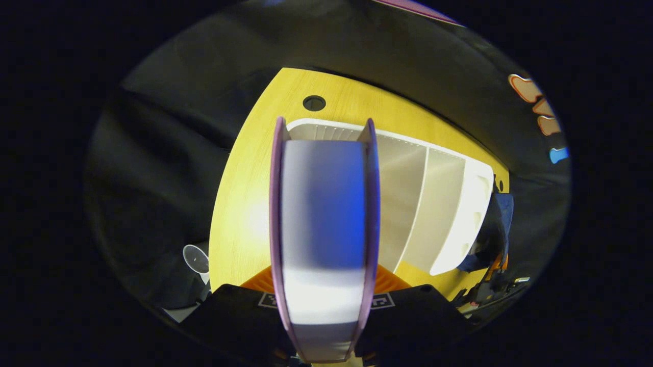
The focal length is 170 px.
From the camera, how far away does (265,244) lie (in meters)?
0.31

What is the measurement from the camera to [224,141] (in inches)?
20.47

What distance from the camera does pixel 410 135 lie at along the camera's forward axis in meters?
0.36

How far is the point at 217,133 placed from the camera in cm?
45.9

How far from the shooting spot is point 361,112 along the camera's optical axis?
1.112 ft

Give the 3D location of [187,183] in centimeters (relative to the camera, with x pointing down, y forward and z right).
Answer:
(-0.9, 46.1, -54.0)

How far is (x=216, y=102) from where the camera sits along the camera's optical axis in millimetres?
304

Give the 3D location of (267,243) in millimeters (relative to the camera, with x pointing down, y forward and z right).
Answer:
(142, 312, -128)

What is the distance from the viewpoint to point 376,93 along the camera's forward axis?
0.34 metres

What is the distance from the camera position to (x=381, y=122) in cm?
34.5

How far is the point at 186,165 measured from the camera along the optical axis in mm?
422
